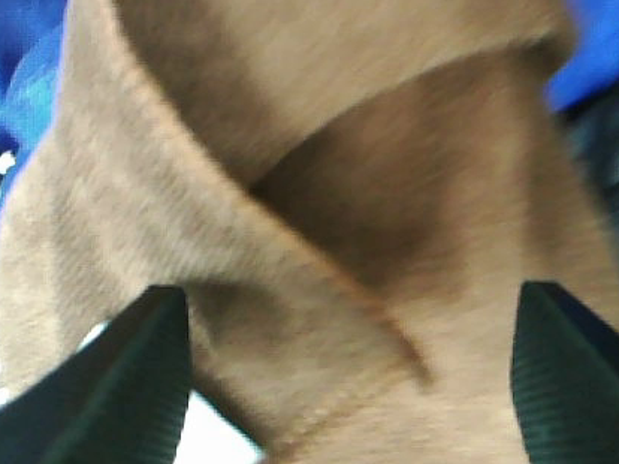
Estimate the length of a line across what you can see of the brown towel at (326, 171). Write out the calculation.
True size ≈ 11.6 cm
Edges: (17, 181), (570, 164)
Apparent size = √((570 − 17)² + (181 − 164)²) = 553 px
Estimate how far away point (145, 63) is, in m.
0.13
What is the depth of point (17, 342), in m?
0.15
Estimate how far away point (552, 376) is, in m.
0.10
